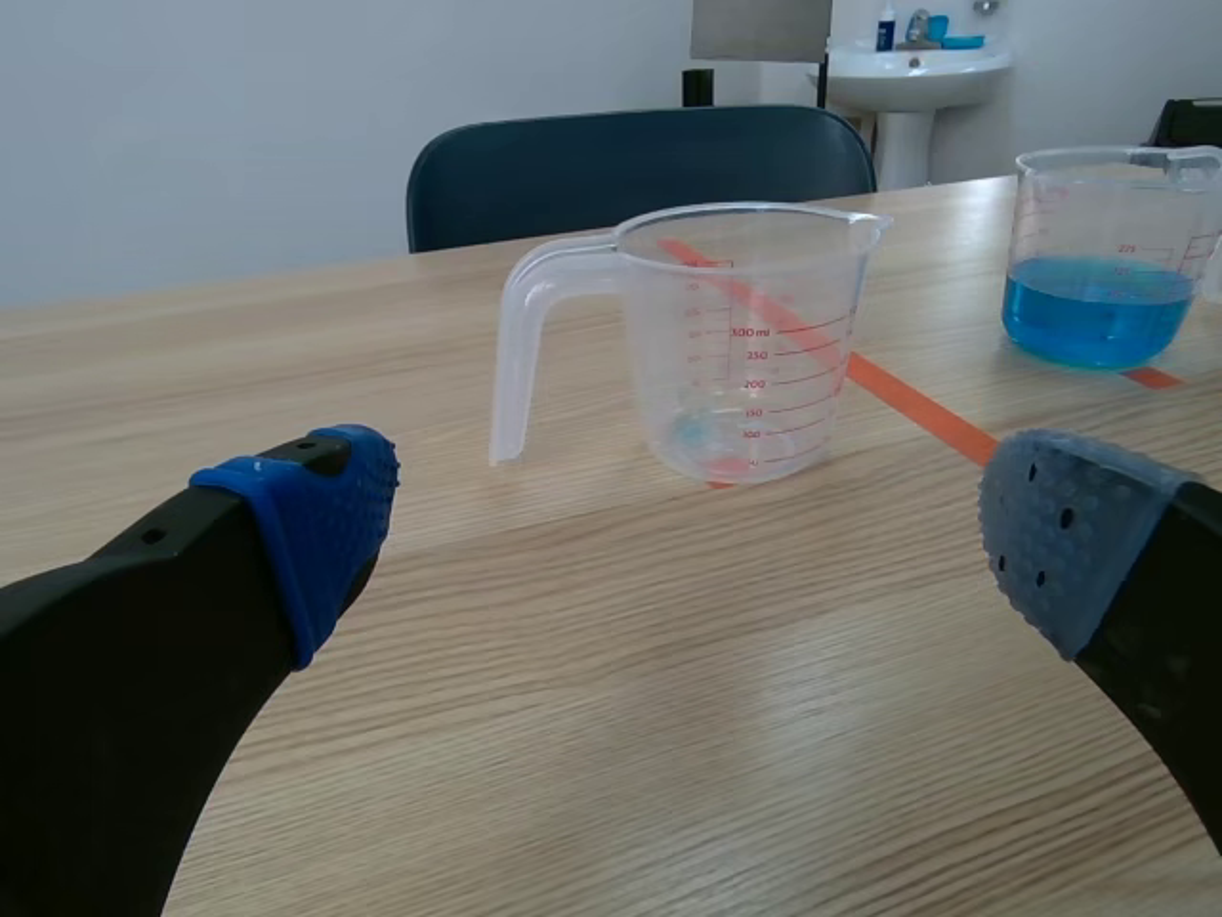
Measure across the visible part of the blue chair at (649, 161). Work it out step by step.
True span ~ 42.5 cm
Opposite edges: (407, 193), (858, 134)
Apparent span = sqrt((858 - 407)**2 + (193 - 134)**2) = 455 px
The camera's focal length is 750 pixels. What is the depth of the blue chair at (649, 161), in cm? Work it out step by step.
Distance from the camera = focal length * true span / apparent span = 750 * 42.5 / 455 = 70.1 cm
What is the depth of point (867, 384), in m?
0.352
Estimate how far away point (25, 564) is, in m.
0.263
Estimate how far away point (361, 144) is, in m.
1.427
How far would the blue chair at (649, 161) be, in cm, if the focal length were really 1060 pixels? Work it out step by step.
Distance from the camera = focal length * true span / apparent span = 1060 * 42.5 / 455 = 99.0 cm
